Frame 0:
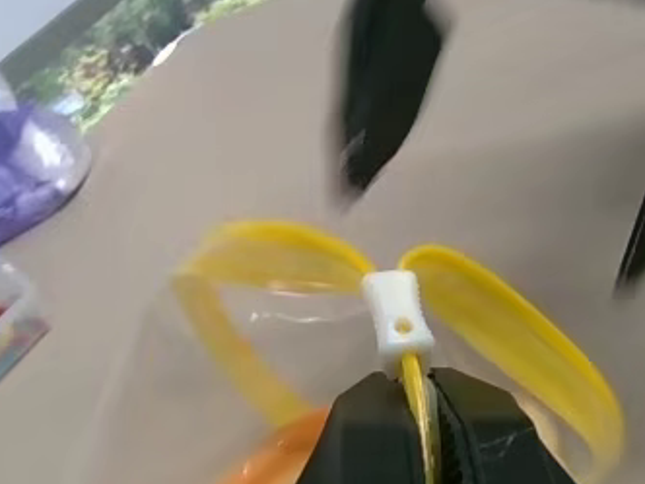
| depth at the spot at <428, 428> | 8 cm. |
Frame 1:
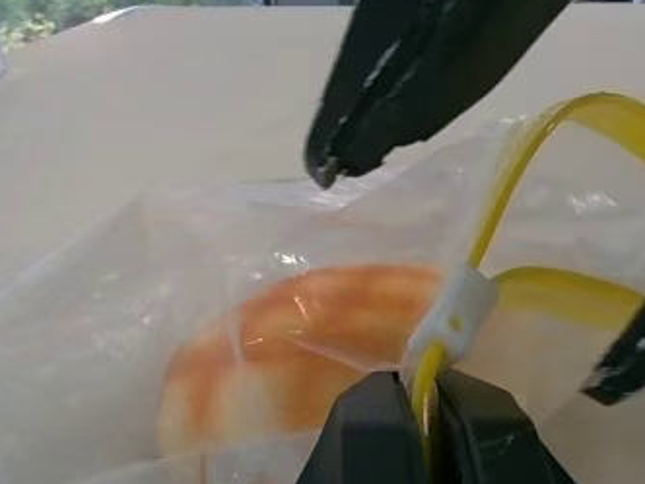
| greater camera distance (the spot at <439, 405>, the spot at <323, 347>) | The spot at <323, 347>. |
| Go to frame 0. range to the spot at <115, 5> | 81 cm. |
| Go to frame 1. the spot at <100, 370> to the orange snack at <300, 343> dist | 8 cm. |
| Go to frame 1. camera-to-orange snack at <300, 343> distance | 16 cm. |
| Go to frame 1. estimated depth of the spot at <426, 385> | 9 cm. |
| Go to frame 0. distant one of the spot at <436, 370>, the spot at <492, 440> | The spot at <436, 370>. |
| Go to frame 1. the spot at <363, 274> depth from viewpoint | 17 cm. |
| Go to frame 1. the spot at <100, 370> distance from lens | 21 cm. |
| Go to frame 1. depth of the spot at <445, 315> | 9 cm. |
